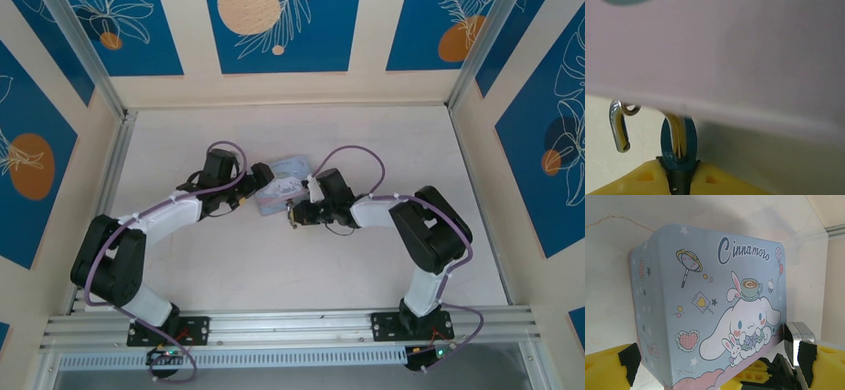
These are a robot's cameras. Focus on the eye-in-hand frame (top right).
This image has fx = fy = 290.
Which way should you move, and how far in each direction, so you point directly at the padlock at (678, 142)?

0.1cm to the left, 1.5cm up.

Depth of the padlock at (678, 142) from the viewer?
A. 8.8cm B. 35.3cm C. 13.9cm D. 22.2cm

A.

